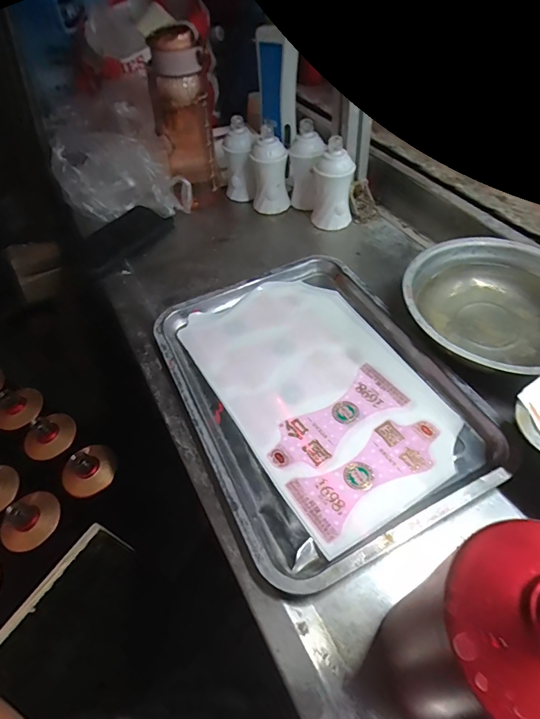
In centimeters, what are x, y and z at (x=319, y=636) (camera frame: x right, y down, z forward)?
(3.6, 20.4, 30.3)

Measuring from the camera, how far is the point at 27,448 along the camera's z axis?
62.9 centimetres

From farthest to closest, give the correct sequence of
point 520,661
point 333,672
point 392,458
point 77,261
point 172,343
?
point 77,261 → point 172,343 → point 392,458 → point 333,672 → point 520,661

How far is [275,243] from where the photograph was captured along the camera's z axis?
61.2 centimetres

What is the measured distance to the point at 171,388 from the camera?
0.440m

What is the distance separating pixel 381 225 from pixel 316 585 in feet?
1.651

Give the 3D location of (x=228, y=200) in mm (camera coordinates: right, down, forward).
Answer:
(-68, -265, 684)

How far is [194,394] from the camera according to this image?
0.426 meters

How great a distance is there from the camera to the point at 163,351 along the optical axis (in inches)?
17.84

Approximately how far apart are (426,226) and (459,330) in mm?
233

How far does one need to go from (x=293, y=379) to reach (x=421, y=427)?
0.135 meters

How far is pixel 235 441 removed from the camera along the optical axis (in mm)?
402

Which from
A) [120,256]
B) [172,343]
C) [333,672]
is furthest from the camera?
[120,256]

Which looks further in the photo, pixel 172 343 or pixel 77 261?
pixel 77 261

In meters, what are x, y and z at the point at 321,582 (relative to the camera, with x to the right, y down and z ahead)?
(0.039, 0.167, 0.308)

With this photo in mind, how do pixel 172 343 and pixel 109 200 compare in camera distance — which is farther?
pixel 109 200

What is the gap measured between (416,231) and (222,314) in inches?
14.14

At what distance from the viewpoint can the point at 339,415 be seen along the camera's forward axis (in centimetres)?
41.4

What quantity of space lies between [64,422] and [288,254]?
0.443 m

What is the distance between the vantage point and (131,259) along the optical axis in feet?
1.937

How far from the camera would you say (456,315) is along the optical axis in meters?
0.477

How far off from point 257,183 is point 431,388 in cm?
41.4

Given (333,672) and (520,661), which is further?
(333,672)
